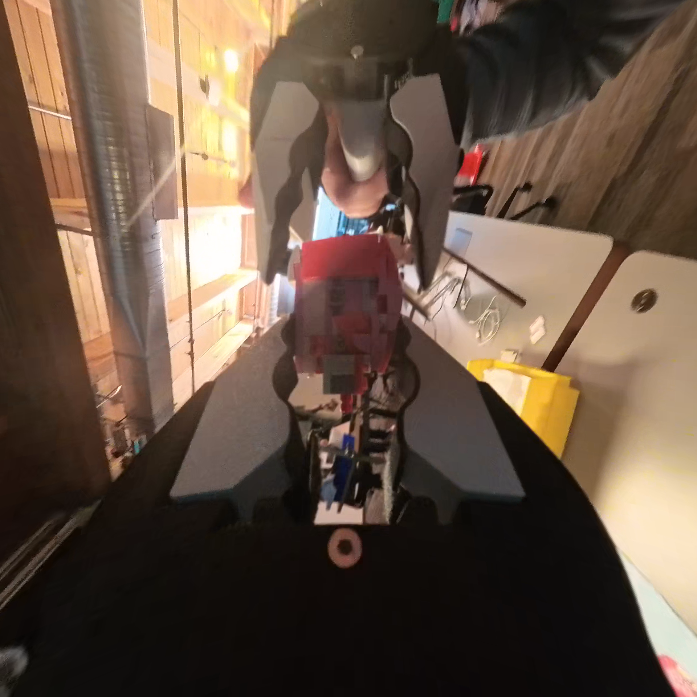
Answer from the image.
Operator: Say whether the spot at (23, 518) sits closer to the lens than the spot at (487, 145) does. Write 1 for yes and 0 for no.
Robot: 1
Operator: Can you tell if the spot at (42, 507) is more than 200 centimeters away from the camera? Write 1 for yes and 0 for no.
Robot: 1
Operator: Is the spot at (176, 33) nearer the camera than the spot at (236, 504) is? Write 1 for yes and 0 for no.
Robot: 0
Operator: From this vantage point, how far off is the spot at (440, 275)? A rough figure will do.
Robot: It's roughly 142 centimeters from the lens.
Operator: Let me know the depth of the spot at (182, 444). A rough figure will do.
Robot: 7 centimeters, roughly.
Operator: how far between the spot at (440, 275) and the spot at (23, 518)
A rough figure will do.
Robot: Somewhere around 357 centimeters.
